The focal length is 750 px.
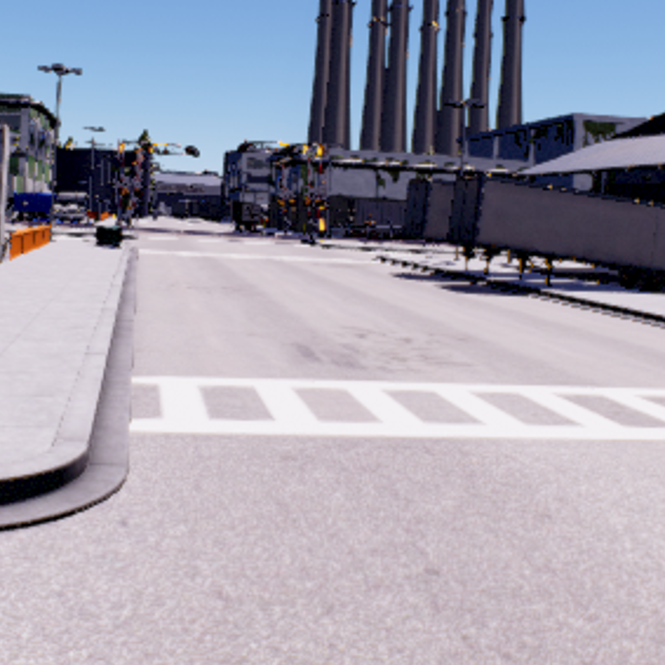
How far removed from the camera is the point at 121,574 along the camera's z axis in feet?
18.2

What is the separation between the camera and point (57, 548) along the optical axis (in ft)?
19.1

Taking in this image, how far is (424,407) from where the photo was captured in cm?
1112

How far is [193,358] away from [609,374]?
7.58 meters

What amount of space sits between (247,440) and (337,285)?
2012 cm

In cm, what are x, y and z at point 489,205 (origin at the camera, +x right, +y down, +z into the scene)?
(614, -526, 3067)

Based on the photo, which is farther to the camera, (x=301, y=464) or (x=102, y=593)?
(x=301, y=464)

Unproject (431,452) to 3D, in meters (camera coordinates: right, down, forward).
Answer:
(1.05, 1.27, 9.09)

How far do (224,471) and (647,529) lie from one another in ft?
12.7

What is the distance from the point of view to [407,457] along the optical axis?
29.0 feet

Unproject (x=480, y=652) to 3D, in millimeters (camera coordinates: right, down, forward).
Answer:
(852, 1887, 5154)

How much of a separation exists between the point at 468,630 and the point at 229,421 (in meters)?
4.76

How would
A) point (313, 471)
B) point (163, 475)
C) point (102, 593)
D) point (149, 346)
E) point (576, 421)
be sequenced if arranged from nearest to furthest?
point (102, 593) < point (163, 475) < point (313, 471) < point (576, 421) < point (149, 346)

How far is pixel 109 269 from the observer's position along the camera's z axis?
86.2ft

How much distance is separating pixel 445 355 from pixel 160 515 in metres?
9.57

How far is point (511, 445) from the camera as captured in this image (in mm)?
9665

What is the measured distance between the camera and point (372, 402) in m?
11.1

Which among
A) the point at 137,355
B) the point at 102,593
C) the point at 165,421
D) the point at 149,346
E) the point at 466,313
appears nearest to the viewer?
the point at 102,593

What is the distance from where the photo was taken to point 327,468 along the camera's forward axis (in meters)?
8.19

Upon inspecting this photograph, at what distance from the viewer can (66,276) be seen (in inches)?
899

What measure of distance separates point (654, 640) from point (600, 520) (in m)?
2.04

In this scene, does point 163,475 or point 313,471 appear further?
point 313,471

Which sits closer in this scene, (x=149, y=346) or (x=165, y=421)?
(x=165, y=421)
